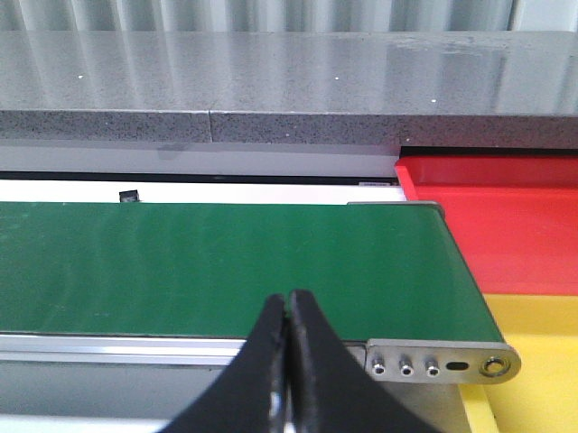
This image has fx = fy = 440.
Question: Left or right of the claw is the yellow tray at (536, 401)?
Answer: right

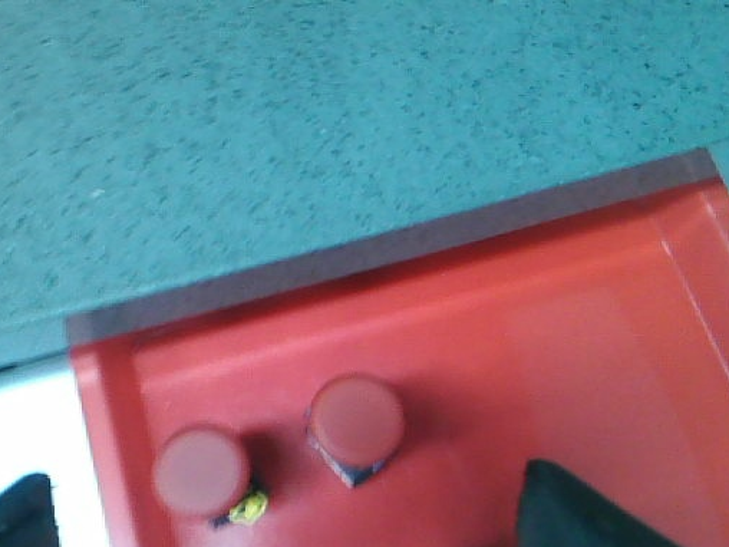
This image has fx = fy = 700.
Question: Left or right of the claw is the red tray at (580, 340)?
Answer: right

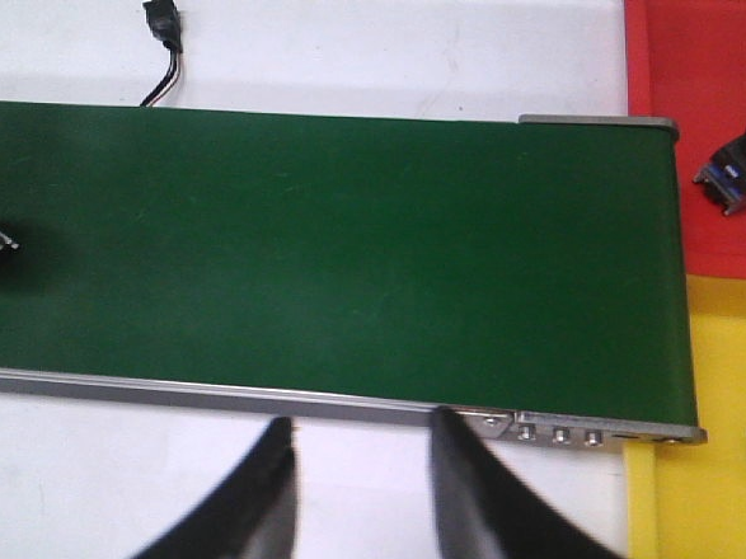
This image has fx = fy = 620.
Question: Left or right of the claw is the red tray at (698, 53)?
Answer: right

